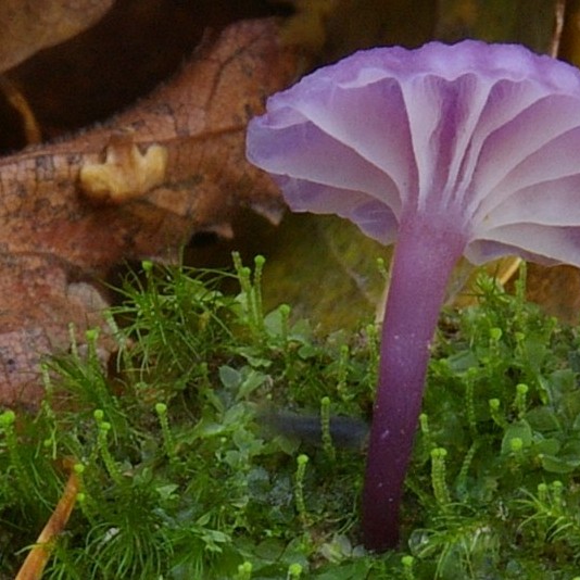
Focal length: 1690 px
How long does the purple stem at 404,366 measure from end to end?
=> 2.6 cm
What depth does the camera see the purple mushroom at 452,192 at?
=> 13.2 cm
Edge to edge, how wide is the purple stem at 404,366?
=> 0.3 cm
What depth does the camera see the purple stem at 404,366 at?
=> 13.3 cm
